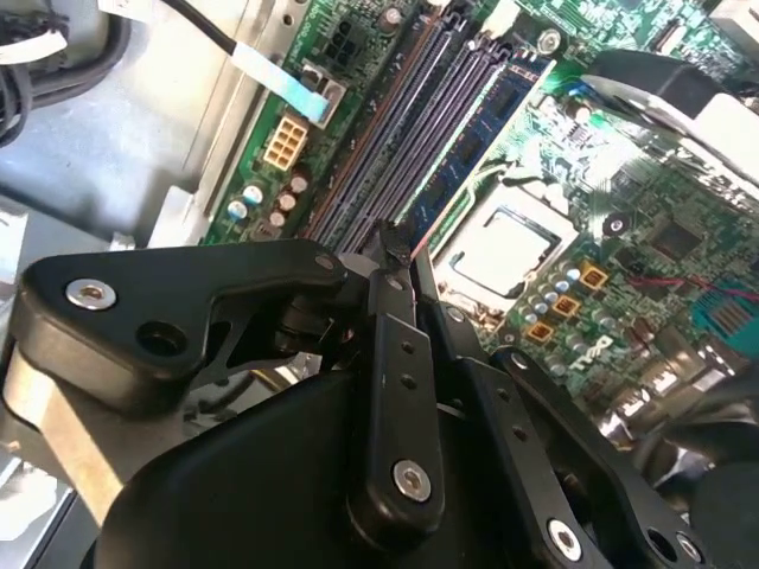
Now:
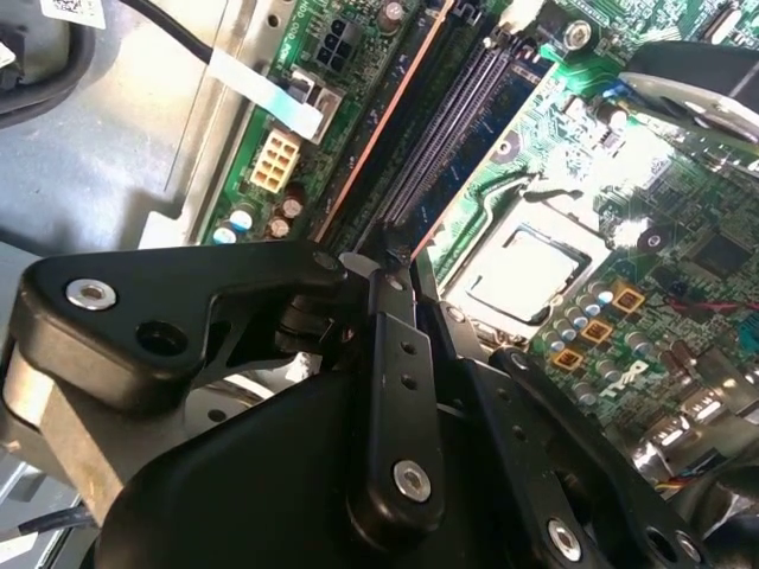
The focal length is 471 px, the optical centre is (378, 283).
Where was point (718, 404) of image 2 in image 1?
[674, 377]
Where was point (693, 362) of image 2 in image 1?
[651, 336]
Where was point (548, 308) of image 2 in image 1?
[523, 284]
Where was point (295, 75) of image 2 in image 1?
[306, 67]
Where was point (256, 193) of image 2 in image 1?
[267, 172]
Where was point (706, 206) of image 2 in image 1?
[661, 196]
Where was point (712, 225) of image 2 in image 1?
[667, 213]
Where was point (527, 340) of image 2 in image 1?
[504, 313]
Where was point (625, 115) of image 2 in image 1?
[589, 112]
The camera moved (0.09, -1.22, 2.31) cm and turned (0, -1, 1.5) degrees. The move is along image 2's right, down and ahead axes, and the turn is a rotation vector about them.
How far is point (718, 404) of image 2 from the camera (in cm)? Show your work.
In image 1: (674, 377)
Lens distortion: small
With the camera's turn undone = (674, 377) rotated by (0, 1, -1.5) degrees = (688, 370)
Shift in y = 370 − 404 = -34 px
Pixels from centre = 370 − 283 = 87 px
Depth = (focal length × move down − pixels from centre × move ahead) ÷ shift = (471 × (-1.22) − 87 × 2.31) ÷ (-34) = (-574.62 − 200.97) ÷ (-34) = -775.59 ÷ (-34) = 22.8 cm
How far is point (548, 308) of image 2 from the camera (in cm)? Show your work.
In image 1: (523, 284)
Lens distortion: small
With the camera's turn undone = (523, 284) rotated by (0, 1, -1.5) degrees = (532, 280)
Shift in y = 280 − 308 = -28 px
Pixels from centre = 280 − 283 = -3 px
Depth = (focal length × move down − pixels from centre × move ahead) ÷ shift = (471 × (-1.22) − (-3) × 2.31) ÷ (-28) = (-574.62 − (-6.93)) ÷ (-28) = -567.69 ÷ (-28) = 20.3 cm
